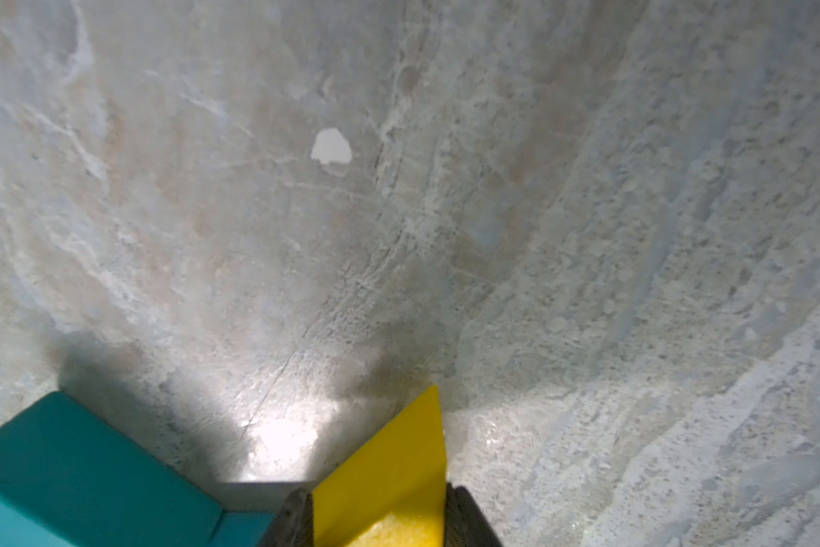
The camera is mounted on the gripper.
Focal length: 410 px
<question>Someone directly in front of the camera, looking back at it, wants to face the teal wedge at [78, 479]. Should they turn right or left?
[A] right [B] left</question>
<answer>A</answer>
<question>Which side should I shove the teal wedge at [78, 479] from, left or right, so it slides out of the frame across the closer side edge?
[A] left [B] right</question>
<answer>B</answer>
